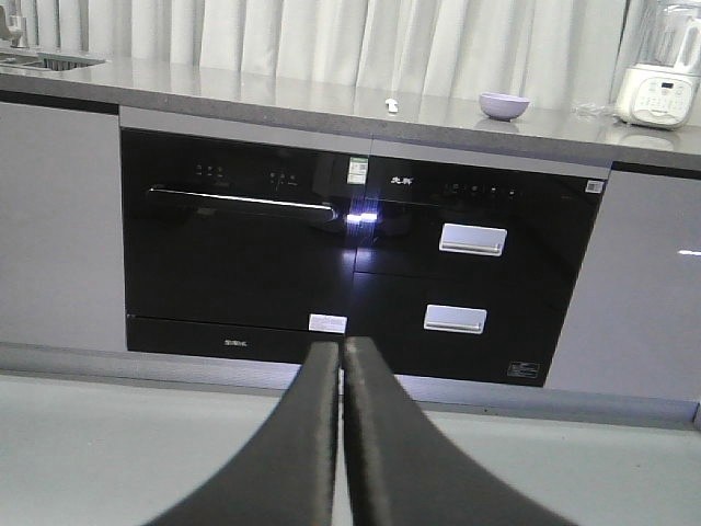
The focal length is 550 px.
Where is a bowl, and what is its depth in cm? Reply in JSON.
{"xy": [505, 104], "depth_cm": 140.4}
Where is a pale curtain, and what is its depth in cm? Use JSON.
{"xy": [328, 34], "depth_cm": 178.8}
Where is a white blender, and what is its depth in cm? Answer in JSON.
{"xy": [657, 76], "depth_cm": 160.4}
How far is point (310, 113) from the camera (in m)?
1.255
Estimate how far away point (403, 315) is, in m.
1.482
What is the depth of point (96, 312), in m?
1.457
